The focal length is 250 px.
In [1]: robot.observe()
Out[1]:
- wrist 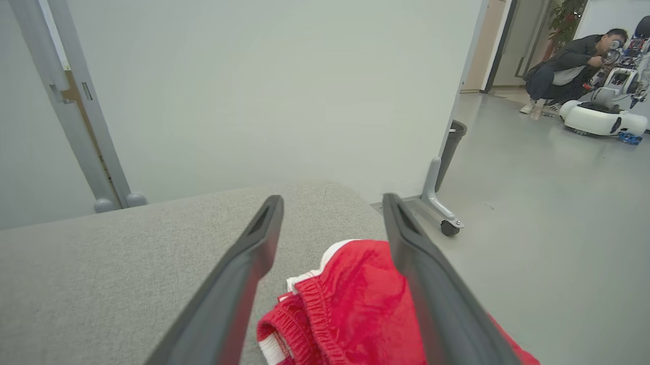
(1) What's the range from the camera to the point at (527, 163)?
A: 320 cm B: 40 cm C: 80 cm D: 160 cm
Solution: D
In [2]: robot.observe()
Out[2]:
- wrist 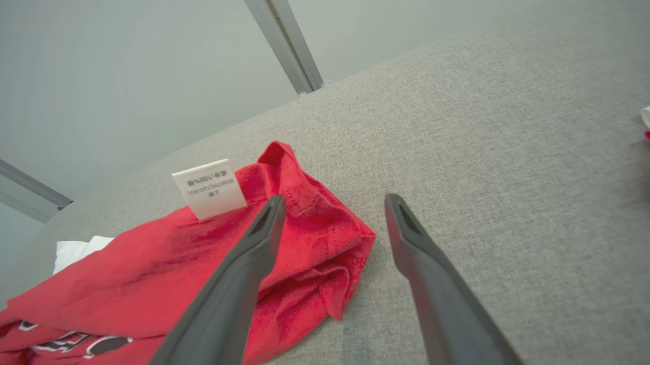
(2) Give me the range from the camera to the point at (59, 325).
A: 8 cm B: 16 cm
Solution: B
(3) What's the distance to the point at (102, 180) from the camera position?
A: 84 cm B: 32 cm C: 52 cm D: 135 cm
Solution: A
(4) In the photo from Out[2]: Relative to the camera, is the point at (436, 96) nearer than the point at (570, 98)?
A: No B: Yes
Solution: A
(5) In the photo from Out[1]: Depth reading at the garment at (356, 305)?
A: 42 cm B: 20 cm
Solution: B
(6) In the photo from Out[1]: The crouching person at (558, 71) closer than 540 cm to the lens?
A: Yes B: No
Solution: A
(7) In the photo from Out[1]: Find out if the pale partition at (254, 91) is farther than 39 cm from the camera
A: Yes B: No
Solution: A
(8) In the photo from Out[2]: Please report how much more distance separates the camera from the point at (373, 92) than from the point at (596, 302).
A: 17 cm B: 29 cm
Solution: A
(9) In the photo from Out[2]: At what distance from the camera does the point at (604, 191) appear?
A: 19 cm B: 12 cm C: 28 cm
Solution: B
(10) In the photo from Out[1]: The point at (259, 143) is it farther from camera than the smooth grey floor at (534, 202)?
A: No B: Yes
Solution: A
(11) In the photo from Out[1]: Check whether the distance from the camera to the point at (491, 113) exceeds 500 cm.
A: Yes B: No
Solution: B
